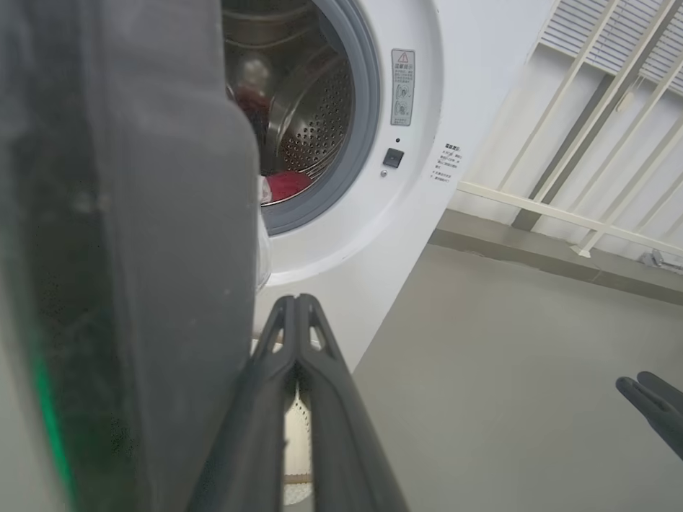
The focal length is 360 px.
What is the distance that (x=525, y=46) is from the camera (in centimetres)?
41.1

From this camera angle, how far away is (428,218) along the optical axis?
1.737 ft

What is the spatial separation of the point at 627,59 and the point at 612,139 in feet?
1.01

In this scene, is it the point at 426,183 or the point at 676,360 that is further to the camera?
the point at 676,360

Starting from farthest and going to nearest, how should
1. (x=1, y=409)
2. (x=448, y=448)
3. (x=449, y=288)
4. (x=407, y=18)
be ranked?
(x=449, y=288) → (x=448, y=448) → (x=1, y=409) → (x=407, y=18)

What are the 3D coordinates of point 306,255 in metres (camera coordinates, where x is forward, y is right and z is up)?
(0.558, -0.055, 0.001)

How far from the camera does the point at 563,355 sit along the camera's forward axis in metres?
1.11

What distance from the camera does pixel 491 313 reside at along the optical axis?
118.5cm

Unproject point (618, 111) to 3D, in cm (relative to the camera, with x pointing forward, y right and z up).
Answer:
(137.6, 100.8, 52.9)

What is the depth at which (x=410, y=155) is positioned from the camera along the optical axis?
48.4cm

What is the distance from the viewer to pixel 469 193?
1.66 metres

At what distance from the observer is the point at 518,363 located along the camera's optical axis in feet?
3.33

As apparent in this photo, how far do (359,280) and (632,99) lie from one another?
140.5 cm

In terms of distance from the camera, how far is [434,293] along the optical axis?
46.67 inches

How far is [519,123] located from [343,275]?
4.175 ft

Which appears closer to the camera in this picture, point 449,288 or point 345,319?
point 345,319

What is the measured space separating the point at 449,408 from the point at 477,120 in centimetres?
61.1
